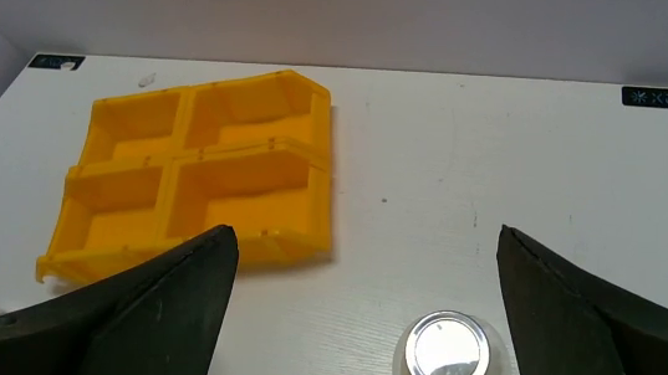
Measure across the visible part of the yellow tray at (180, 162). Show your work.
Actual span: about 32.7 cm
Opposite edges: (65, 188), (329, 163)
Span in pixels = sqrt((329 - 65)^2 + (188 - 163)^2) = 265 px
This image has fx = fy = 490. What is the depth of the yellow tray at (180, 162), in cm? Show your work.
Distance = focal length * actual span / span in pixels = 490 * 32.7 / 265 = 60.5 cm
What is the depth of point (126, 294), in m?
0.090
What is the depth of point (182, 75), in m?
0.782
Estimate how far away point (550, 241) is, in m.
0.536
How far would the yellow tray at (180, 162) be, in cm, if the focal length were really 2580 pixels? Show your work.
Distance = focal length * actual span / span in pixels = 2580 * 32.7 / 265 = 318.4 cm
